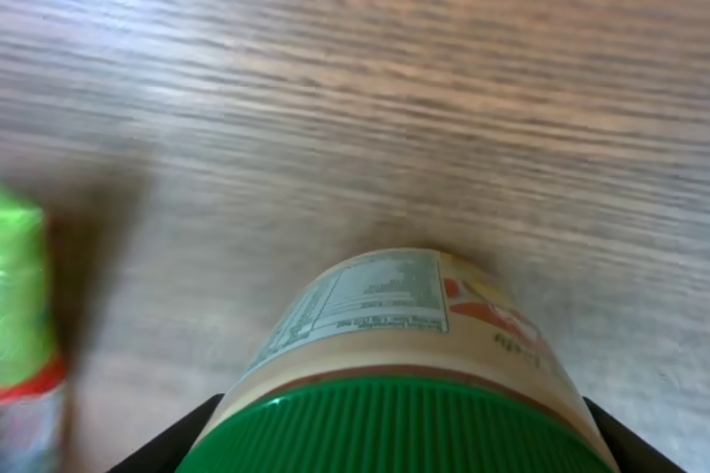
(1) How far ahead of the fingertips is the pale green packet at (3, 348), measured along the gripper's pointing direction in cm?
Solution: 2.8
(2) Say whether the arm needs to shift left or right to align with the pale green packet.
Solution: left
